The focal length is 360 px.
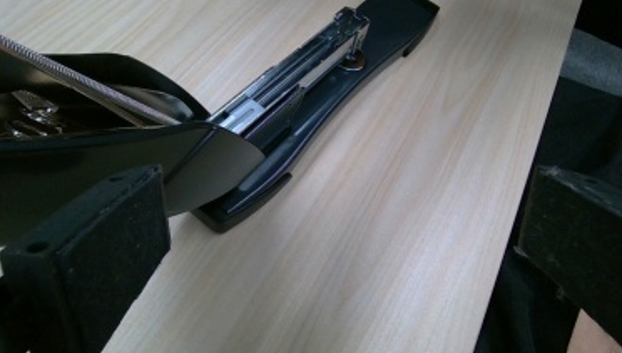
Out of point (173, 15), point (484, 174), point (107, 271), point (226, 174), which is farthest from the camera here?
point (173, 15)

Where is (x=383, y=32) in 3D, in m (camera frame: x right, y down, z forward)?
(0.051, -0.100, 0.250)

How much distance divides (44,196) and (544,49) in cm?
33.6

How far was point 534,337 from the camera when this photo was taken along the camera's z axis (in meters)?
0.196

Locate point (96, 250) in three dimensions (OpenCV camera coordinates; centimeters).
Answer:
(-3.7, 1.3, 6.3)

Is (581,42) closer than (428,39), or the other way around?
(428,39)

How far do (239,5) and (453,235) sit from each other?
0.217 meters

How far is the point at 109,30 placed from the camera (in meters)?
0.244

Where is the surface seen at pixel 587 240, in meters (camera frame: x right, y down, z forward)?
(0.057, 0.013, 0.072)

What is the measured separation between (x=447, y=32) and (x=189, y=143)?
243 millimetres

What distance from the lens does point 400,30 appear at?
0.253 meters

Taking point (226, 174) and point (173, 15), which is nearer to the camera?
point (226, 174)

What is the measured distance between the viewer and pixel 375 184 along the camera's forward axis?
21.3 cm

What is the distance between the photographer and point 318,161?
8.49 inches

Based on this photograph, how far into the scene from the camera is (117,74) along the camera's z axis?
0.394 feet

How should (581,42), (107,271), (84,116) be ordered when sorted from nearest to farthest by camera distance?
(107,271) < (84,116) < (581,42)

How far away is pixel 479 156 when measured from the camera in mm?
230

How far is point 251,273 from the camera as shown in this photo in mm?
182

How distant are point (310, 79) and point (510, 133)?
0.145 metres

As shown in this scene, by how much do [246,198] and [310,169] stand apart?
0.044 metres

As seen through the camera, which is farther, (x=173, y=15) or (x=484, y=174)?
(x=173, y=15)

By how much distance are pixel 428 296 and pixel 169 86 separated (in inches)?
6.24

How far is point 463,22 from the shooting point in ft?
0.944
